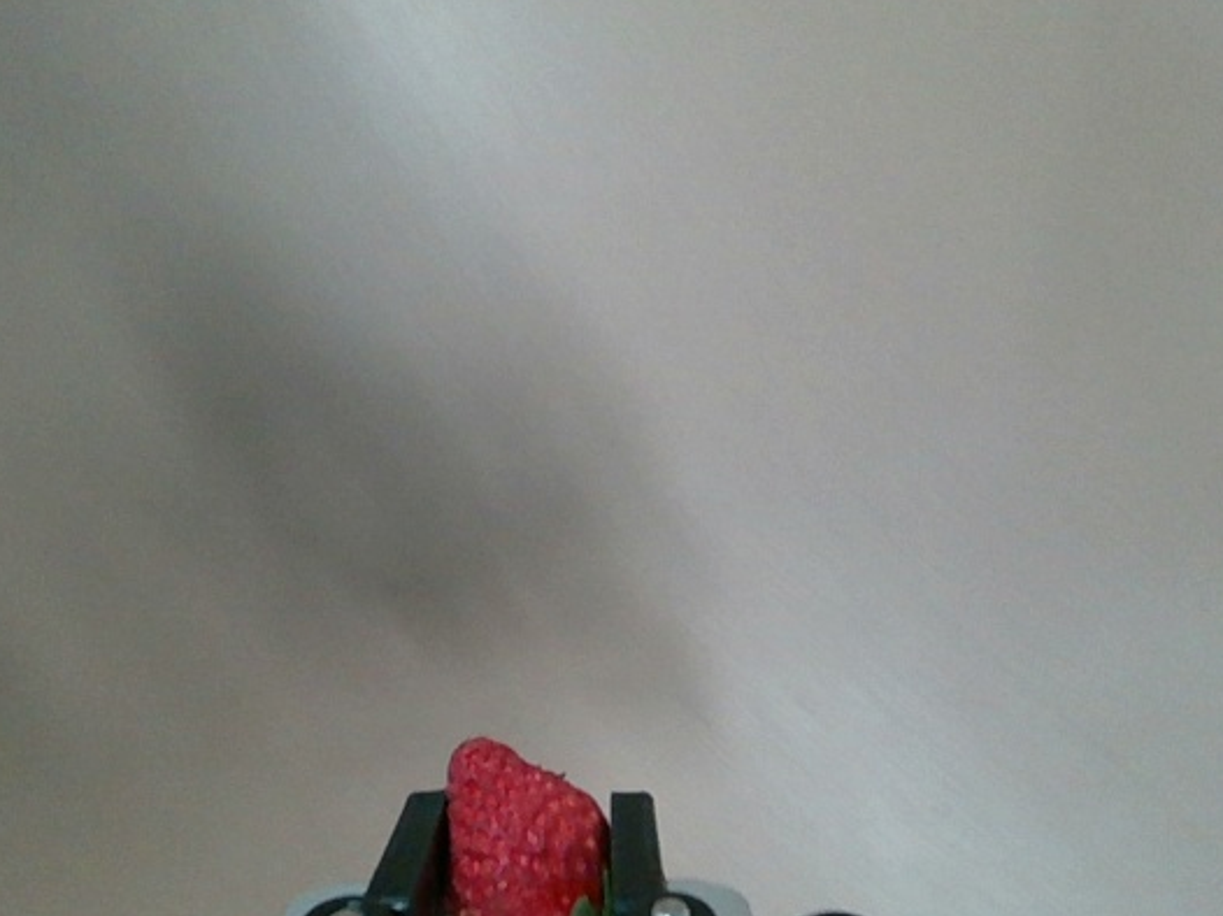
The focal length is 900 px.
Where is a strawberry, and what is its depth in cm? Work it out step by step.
Position in the image: (521, 856)
Opposite edges: (449, 850), (607, 844)
Span in the image = sqrt((607 - 449)^2 + (850 - 844)^2) = 158 px
Actual span: about 2.5 cm
Distance from the camera = focal length * actual span / span in the image = 900 * 2.5 / 158 = 14.2 cm
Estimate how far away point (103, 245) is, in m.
0.27
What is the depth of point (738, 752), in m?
0.25
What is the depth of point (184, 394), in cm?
26.5
